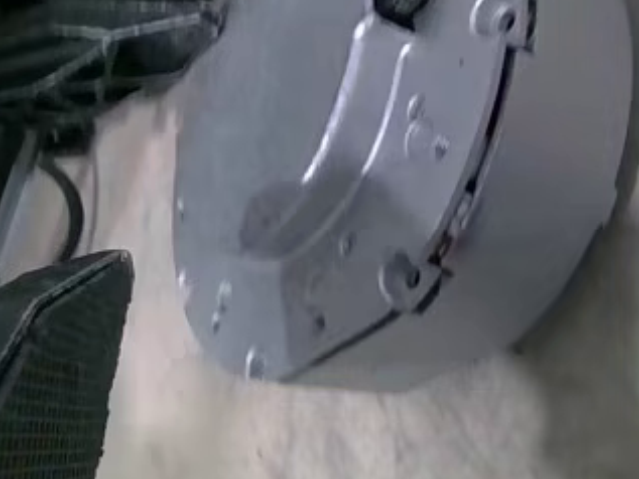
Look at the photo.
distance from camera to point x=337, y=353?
Approx. 0.105 metres.
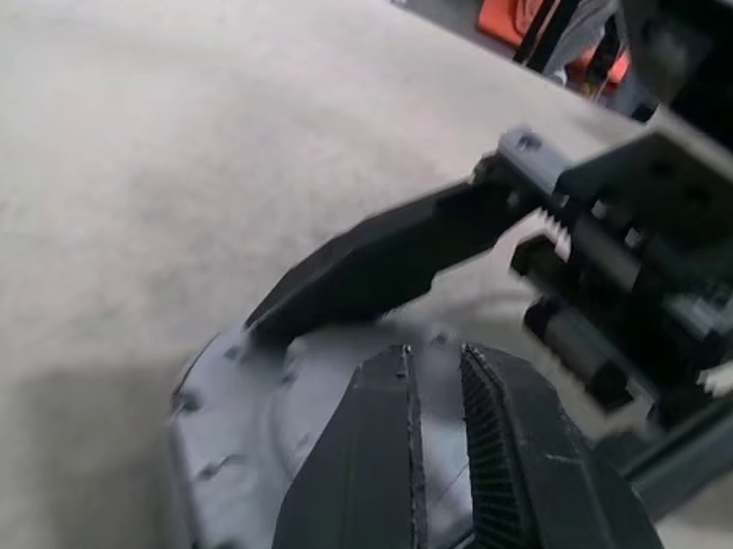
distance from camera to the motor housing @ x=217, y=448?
Approx. 0.125 metres.
